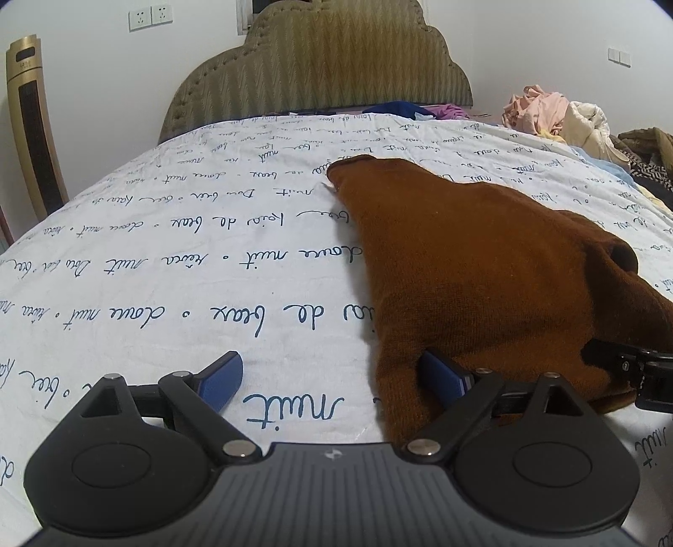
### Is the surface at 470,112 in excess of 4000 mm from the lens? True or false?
False

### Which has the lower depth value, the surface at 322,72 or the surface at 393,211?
The surface at 393,211

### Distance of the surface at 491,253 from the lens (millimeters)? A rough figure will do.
~178 mm

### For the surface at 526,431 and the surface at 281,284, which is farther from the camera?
The surface at 281,284

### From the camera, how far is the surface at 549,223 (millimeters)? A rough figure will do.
~203 mm

